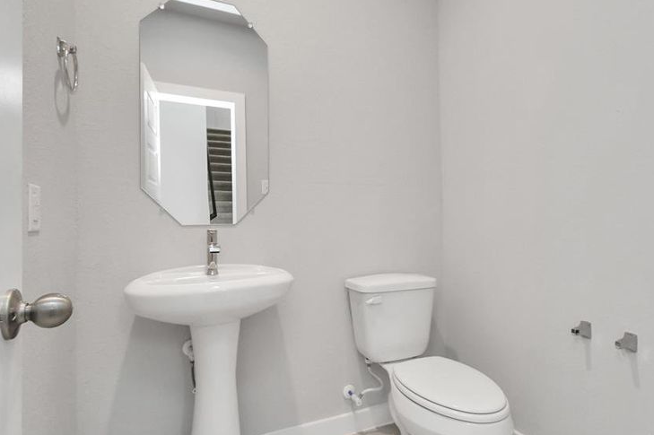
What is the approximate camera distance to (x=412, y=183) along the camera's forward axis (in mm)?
1939

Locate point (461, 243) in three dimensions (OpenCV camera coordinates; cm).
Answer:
(68, 13, 187)

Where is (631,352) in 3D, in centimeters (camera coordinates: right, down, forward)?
(97, 43, 117)

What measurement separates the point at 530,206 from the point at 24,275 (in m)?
1.63

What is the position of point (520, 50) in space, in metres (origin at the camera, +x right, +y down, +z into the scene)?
(0.81, -0.70, 1.53)

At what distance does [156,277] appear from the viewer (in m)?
1.37

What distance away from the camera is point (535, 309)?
1.49 metres

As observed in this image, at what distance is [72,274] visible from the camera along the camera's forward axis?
1340 mm

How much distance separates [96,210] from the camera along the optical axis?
1.41 m

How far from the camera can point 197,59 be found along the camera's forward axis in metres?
1.57

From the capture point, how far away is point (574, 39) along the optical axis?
131cm

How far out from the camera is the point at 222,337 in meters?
1.32

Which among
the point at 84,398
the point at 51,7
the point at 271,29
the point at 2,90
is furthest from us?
the point at 271,29

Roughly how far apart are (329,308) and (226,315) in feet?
2.15

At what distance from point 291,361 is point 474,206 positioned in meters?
1.11

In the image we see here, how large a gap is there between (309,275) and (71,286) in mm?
879

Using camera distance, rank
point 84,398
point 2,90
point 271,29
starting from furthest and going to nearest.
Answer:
point 271,29
point 84,398
point 2,90

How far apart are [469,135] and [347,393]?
135cm

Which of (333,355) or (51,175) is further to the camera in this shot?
(333,355)

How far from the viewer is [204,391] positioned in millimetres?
1336

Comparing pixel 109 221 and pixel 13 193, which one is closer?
pixel 13 193

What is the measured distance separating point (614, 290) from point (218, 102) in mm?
1619
